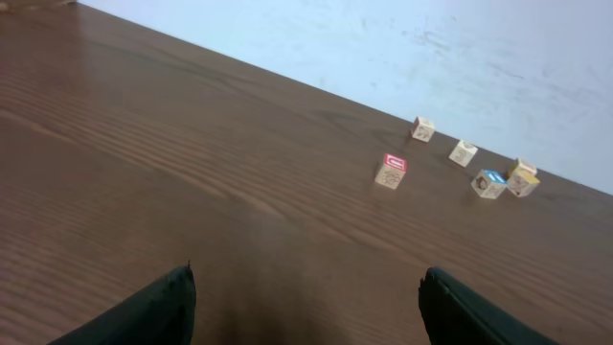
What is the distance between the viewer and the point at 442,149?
1.750ft

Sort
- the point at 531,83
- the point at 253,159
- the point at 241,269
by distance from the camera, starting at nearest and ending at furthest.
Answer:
1. the point at 241,269
2. the point at 253,159
3. the point at 531,83

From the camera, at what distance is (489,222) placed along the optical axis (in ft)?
1.32

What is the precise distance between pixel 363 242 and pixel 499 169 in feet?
1.20

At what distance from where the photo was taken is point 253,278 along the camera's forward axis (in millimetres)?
248

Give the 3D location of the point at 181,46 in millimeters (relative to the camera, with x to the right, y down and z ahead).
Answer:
(-229, -226, 555)

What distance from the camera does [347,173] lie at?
0.40 m

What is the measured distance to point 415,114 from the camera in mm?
577

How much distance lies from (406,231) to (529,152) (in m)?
0.40

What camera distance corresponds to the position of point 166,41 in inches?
21.69

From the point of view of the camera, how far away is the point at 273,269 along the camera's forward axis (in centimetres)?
25.9

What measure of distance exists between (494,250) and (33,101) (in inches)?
21.47

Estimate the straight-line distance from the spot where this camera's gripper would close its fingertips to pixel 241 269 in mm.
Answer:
171

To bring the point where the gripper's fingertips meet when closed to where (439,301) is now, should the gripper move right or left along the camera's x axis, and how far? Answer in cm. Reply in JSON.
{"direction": "right", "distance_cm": 3.6}

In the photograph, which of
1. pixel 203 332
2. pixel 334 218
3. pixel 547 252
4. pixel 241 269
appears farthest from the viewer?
pixel 547 252

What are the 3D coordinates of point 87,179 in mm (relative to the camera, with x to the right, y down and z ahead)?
(-197, 6, 275)

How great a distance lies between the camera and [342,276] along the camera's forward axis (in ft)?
0.90

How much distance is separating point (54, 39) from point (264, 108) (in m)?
0.32

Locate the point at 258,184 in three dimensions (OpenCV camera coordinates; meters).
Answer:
(-0.055, 0.013, 0.334)

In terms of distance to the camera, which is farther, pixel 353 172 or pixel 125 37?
pixel 125 37

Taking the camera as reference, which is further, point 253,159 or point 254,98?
point 254,98

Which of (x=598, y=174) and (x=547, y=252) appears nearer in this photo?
(x=547, y=252)

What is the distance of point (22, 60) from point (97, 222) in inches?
11.60

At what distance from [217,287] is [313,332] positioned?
0.257 ft

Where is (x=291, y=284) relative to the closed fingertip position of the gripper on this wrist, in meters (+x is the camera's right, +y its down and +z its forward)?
(-0.013, 0.057, 0.159)

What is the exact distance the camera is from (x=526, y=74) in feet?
1.66

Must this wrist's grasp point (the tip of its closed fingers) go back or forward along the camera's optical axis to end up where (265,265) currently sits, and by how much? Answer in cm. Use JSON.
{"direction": "forward", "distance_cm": 16.5}
